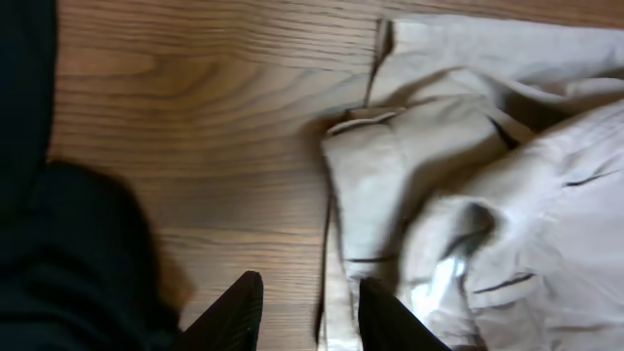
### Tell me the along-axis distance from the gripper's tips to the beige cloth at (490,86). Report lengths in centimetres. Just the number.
16.1

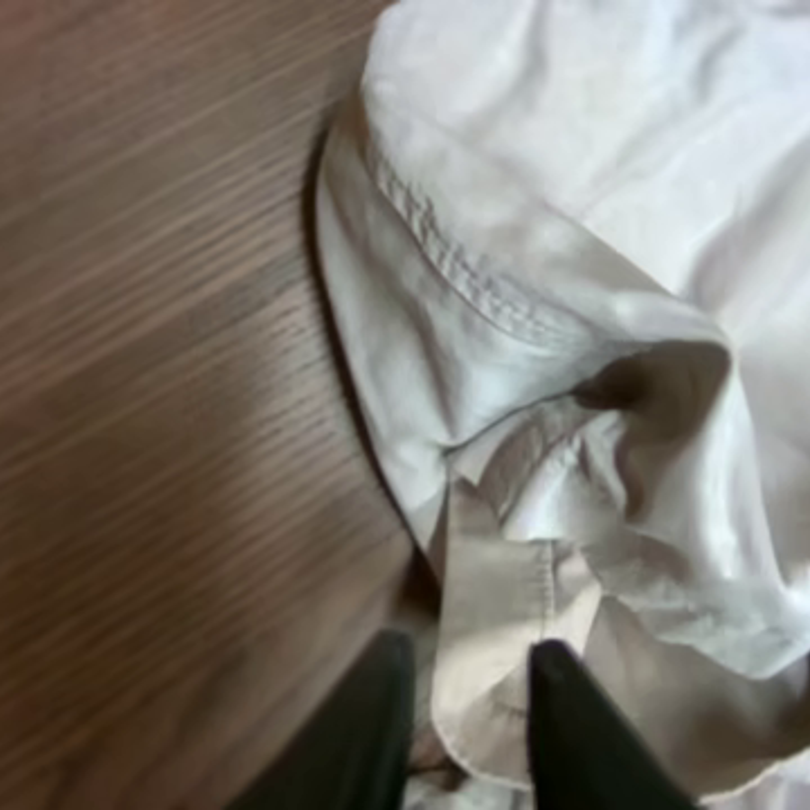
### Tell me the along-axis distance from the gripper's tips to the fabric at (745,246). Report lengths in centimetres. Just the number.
16.6

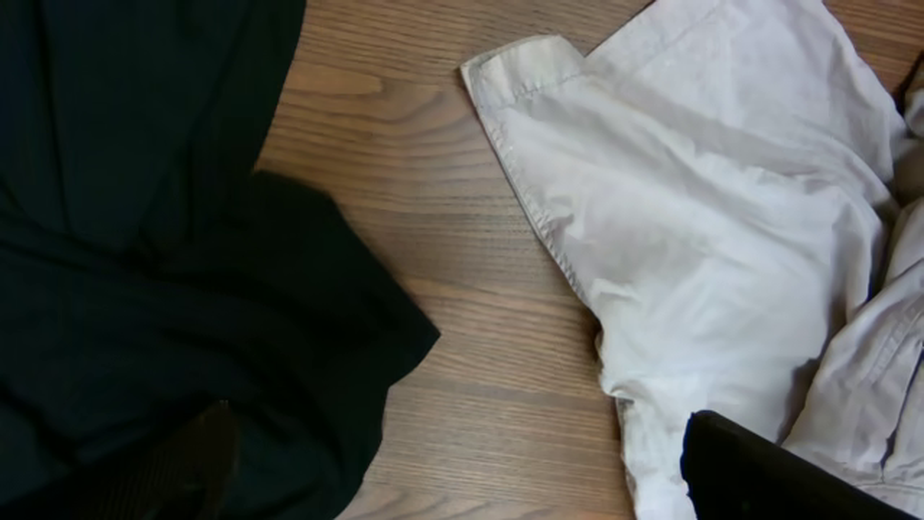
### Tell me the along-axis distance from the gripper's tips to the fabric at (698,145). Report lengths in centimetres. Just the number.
25.3

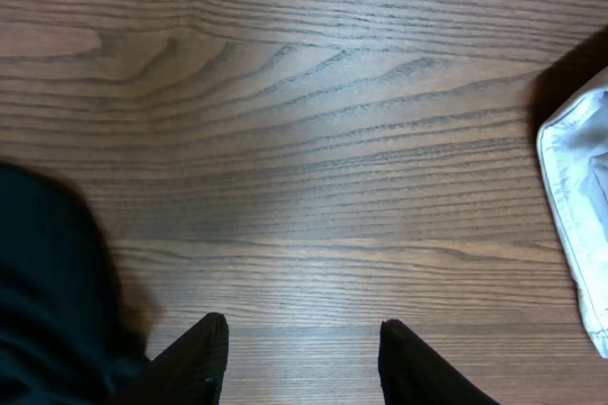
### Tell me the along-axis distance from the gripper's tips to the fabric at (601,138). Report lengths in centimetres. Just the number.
15.5

